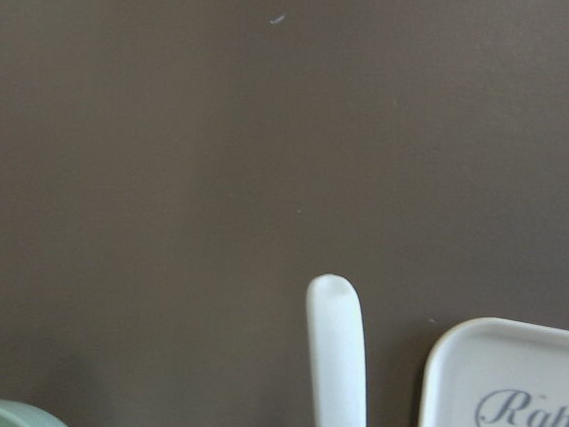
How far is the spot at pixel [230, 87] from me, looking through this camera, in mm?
295 millimetres

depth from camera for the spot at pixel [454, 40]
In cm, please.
27.1 centimetres

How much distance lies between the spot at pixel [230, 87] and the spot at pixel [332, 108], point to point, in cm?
6.8 centimetres

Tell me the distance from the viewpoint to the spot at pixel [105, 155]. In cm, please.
30.7 centimetres

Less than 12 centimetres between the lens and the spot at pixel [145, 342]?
no

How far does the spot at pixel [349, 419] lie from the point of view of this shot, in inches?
5.4 inches

